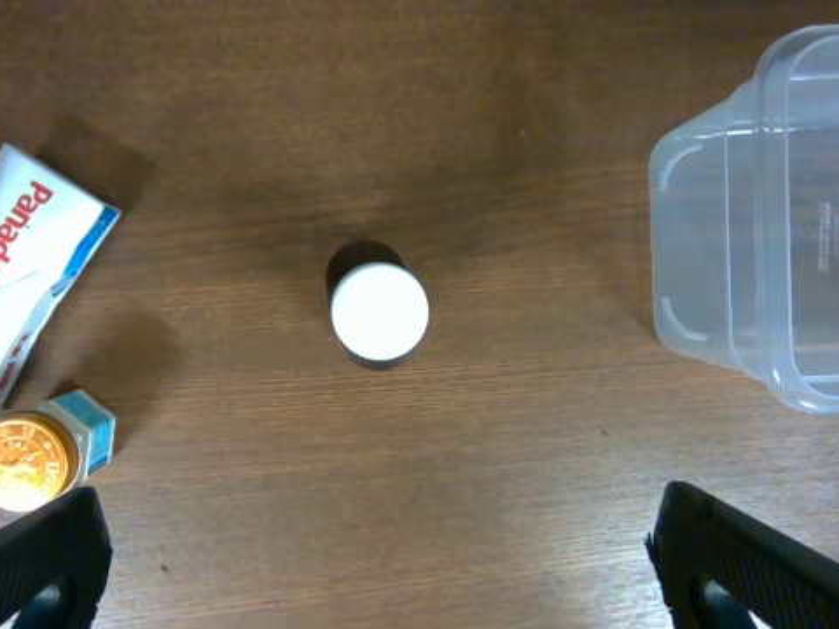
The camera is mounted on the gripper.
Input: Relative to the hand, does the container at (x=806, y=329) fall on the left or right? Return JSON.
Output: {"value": "right"}
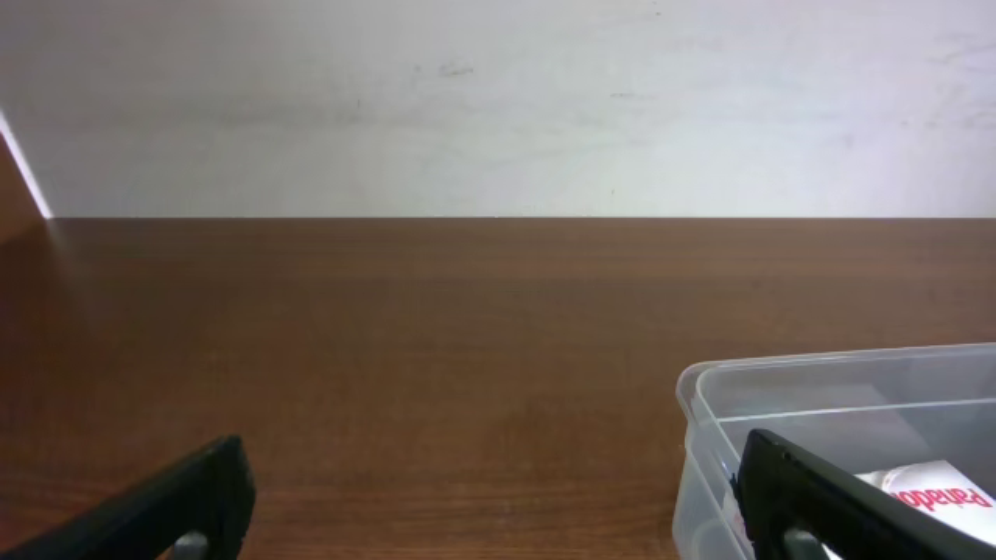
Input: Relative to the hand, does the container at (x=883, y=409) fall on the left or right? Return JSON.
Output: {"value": "right"}
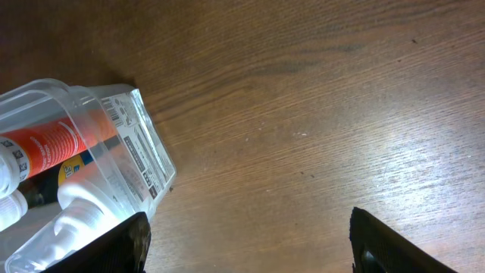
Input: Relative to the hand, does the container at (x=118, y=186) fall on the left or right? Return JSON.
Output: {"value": "left"}
